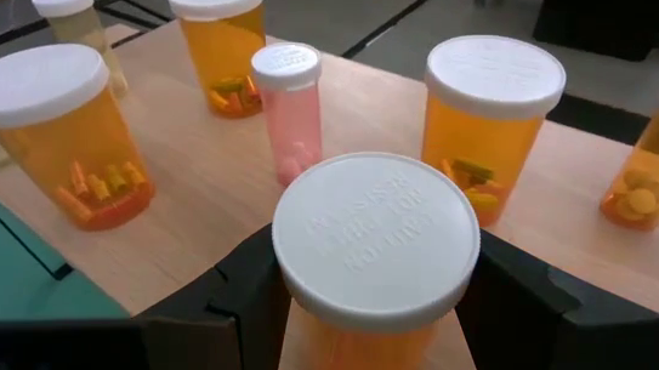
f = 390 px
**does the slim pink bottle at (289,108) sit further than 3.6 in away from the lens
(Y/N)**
Y

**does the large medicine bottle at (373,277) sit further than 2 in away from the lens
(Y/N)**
Y

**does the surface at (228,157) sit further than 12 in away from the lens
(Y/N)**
N

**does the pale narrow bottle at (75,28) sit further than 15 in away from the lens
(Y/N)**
N

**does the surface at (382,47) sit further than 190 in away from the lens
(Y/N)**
N

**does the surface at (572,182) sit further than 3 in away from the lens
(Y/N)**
Y

